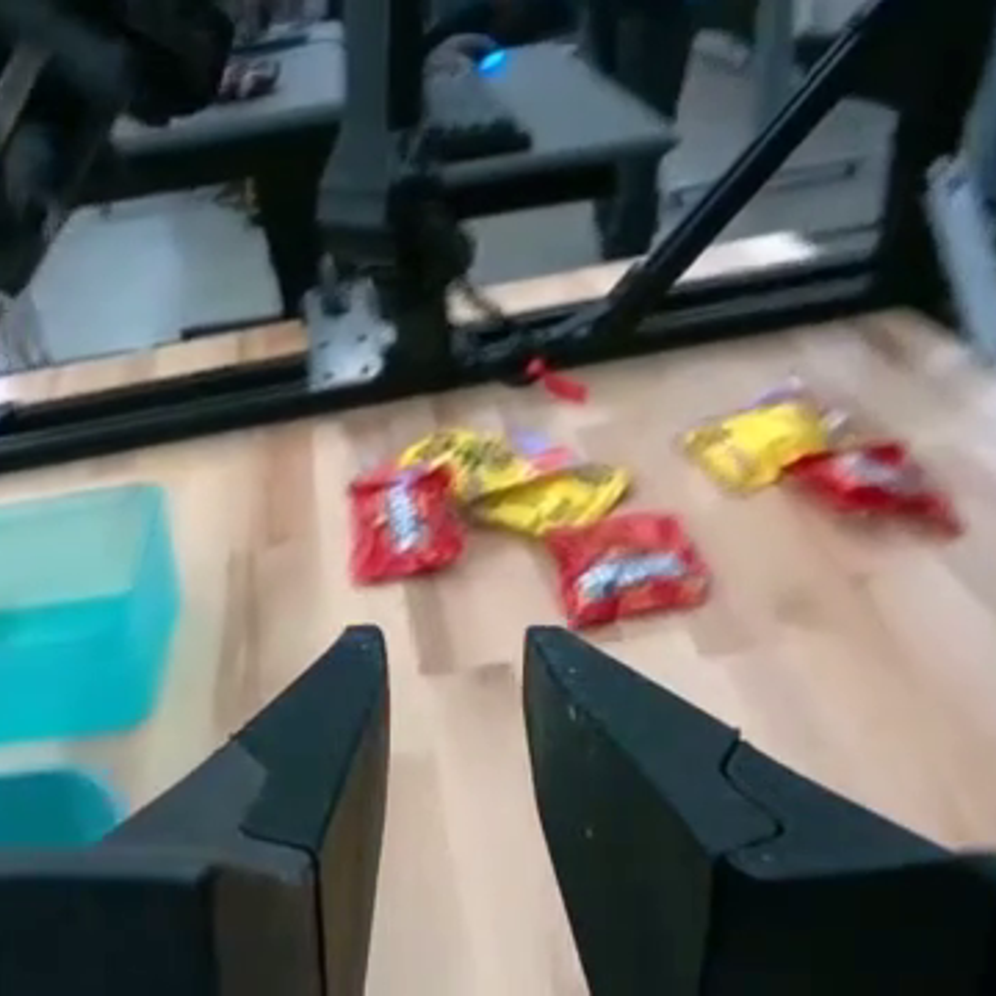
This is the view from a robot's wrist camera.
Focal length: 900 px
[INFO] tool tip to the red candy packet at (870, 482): 448 mm.
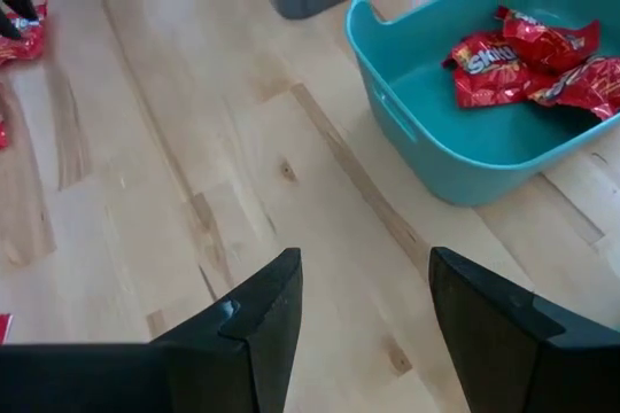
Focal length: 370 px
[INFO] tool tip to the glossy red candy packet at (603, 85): 221 mm.
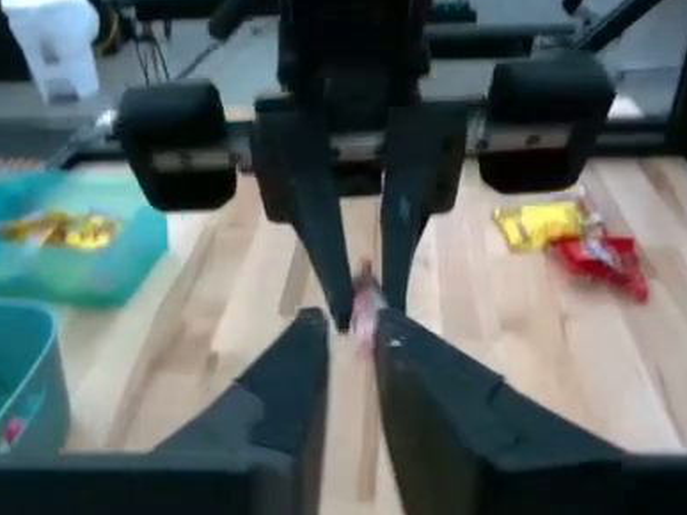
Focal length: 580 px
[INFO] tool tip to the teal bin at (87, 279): 411 mm.
